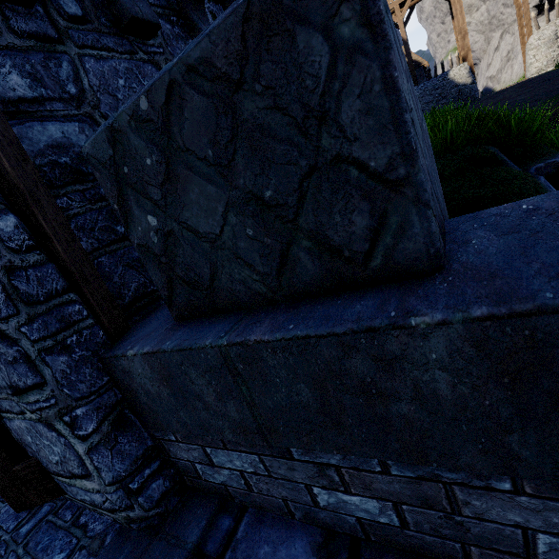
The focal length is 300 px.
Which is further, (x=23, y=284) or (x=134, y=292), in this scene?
(x=134, y=292)

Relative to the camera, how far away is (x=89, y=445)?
5.14 feet

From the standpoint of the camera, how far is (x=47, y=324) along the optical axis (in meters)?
1.49

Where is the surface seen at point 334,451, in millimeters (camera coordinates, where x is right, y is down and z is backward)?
(208, 653, -1139)

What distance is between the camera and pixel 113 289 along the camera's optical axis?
6.64 ft

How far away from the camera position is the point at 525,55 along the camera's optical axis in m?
26.8

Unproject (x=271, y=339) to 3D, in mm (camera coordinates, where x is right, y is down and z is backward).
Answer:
(-27, 208, -1043)

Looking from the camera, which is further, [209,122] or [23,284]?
[23,284]

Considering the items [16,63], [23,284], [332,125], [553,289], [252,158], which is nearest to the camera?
[553,289]

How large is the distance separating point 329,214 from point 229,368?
70cm

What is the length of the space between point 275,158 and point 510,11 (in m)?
68.5

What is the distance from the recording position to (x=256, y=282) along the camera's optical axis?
51.8 inches

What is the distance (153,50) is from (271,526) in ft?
12.2

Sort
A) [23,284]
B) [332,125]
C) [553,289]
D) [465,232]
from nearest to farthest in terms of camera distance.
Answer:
1. [553,289]
2. [332,125]
3. [465,232]
4. [23,284]

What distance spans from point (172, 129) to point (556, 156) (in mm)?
6985

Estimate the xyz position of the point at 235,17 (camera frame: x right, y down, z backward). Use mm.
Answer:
(-132, -780, -931)

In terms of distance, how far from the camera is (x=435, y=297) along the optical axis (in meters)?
0.87

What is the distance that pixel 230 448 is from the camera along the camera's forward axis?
1467 mm

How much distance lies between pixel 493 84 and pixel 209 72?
67977 millimetres

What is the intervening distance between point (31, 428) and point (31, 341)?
0.64 m

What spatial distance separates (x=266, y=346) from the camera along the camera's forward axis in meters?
1.06

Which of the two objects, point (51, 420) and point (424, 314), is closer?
point (424, 314)

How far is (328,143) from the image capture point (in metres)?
0.97
